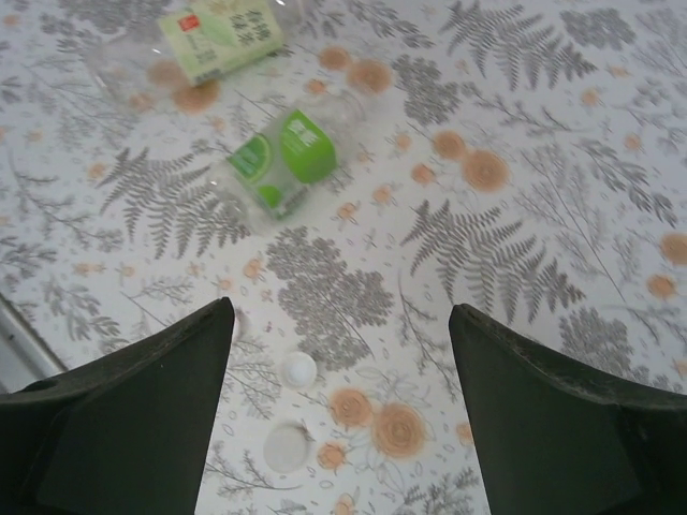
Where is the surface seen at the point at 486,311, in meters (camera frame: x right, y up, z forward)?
(0.117, -0.046, 0.351)

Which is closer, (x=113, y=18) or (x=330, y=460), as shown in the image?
(x=330, y=460)

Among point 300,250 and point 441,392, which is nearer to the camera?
point 441,392

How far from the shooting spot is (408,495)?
0.315 metres

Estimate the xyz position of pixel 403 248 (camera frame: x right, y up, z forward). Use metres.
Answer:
(0.050, 0.007, 0.368)

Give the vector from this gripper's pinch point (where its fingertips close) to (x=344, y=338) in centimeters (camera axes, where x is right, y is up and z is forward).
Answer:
(0.0, -4.9, 19.9)

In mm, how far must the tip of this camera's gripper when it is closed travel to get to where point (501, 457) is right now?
69

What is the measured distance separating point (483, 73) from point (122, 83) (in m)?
0.361

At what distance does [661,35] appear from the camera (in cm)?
42.0

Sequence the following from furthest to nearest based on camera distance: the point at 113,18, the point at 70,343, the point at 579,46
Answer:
the point at 113,18, the point at 579,46, the point at 70,343

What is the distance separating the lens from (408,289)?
0.358m

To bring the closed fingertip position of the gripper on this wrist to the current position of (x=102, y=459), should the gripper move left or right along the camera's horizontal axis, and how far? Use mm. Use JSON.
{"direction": "left", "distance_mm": 39}

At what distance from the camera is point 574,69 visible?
41.2 centimetres

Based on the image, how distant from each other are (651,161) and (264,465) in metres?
0.427

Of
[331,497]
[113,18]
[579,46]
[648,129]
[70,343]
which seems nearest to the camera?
[331,497]

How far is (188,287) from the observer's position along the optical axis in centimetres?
36.5

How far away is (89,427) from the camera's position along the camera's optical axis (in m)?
0.066

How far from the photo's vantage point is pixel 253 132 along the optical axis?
15.92 inches

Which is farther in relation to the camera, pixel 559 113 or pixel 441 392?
pixel 559 113

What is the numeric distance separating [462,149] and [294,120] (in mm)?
158

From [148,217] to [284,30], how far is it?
0.742ft

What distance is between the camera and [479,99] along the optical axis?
40.6 centimetres

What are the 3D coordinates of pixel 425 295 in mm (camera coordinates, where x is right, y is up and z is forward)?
(67, -33, 356)

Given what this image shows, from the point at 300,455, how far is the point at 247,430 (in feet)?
0.150

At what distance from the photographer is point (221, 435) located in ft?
1.088

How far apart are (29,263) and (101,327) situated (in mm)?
95

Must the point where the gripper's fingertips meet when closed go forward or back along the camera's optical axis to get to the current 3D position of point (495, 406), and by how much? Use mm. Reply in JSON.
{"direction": "back", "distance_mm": 45}
